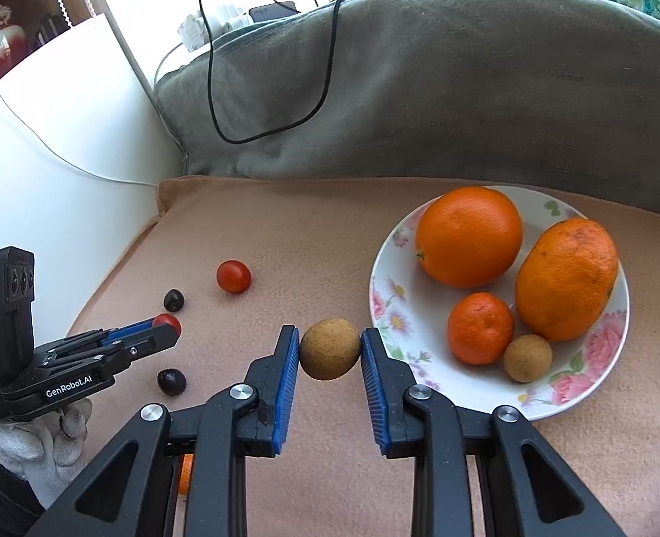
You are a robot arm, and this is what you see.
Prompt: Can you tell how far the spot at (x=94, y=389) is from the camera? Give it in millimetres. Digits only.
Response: 118

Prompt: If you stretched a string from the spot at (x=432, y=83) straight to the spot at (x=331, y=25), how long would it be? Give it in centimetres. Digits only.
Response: 9.8

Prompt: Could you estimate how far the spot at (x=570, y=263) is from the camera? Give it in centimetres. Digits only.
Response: 10.7

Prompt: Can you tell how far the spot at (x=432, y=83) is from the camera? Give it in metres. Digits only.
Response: 0.175

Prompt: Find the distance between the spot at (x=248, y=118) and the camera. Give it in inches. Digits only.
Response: 11.6

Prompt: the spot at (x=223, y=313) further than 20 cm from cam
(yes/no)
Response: yes

